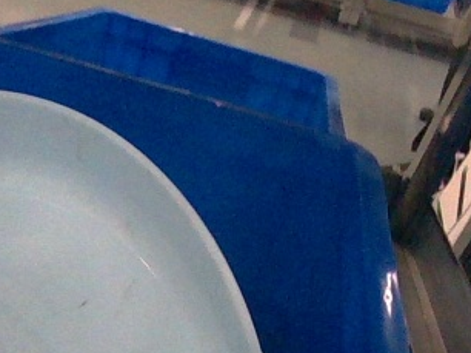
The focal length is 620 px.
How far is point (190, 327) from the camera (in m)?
0.107
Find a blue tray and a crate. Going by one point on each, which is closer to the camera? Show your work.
Blue tray: at (288, 198), depth ≈ 42.5 cm
Crate: at (185, 62), depth ≈ 86.0 cm
Compare the depths: 42.5 < 86.0
Closer: blue tray
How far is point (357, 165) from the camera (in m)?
0.386
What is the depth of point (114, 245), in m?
0.120
